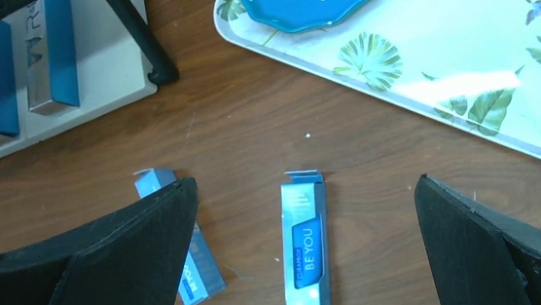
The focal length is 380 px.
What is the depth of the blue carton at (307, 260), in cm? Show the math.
Actual span ≈ 4.5 cm
Edges: (283, 262), (327, 259)
Span in pixels = sqrt((327 - 283)^2 + (262 - 259)^2) = 44 px
Distance = focal length * actual span / span in pixels = 380 * 4.5 / 44 = 38.9 cm
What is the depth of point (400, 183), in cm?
38.2
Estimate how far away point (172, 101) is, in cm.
49.4
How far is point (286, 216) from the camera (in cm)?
38.4
